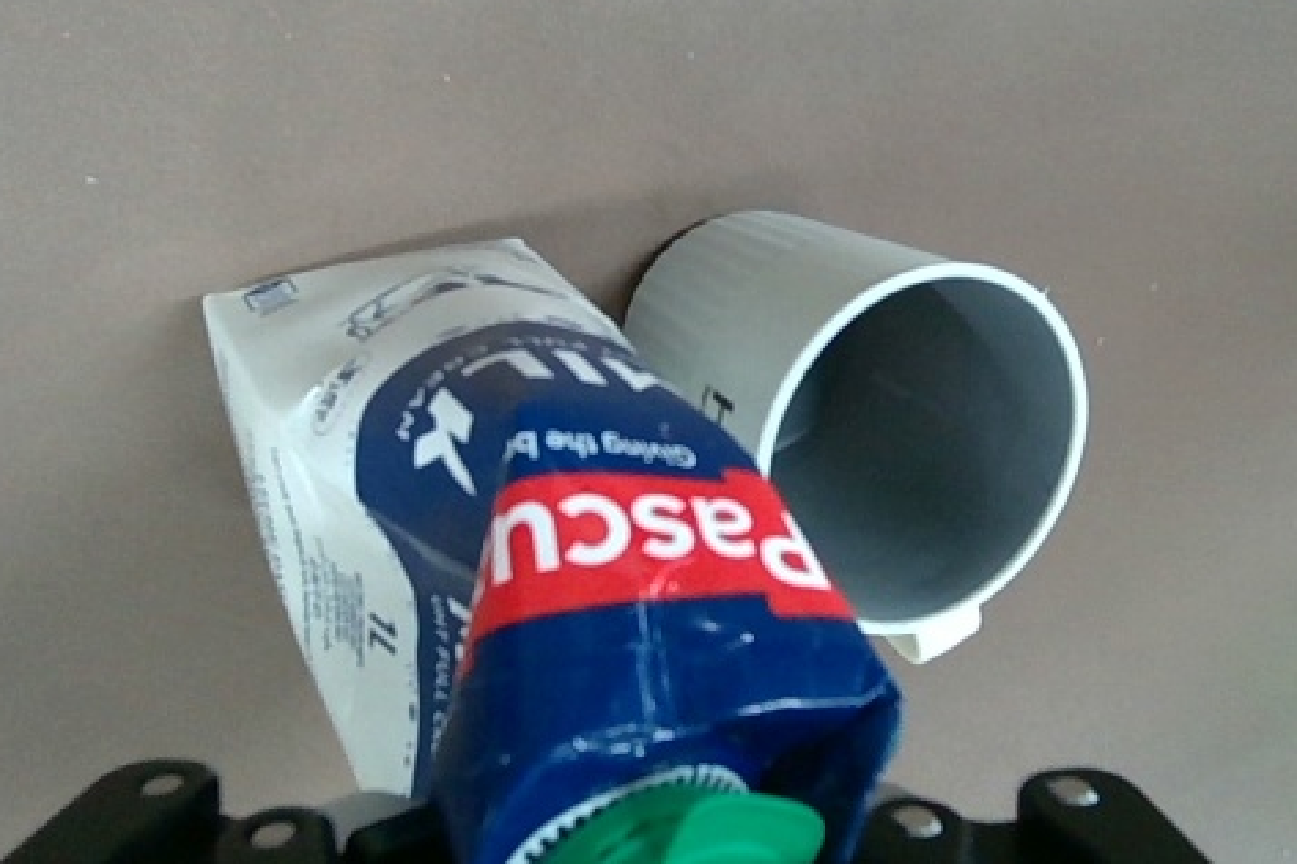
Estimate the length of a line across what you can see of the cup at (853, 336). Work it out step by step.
Actual span ≈ 11.0 cm
Endpoints: (752, 212), (1031, 555)
Apparent span = √((1031 - 752)² + (555 - 212)²) = 442 px
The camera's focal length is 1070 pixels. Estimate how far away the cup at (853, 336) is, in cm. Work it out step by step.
Depth = focal length × actual span / apparent span = 1070 × 11.0 / 442 = 26.6 cm
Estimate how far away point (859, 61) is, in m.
0.294
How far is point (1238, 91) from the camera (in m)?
0.349
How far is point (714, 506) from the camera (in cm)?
12.8
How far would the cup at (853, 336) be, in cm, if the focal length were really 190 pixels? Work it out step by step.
Depth = focal length × actual span / apparent span = 190 × 11.0 / 442 = 4.7 cm
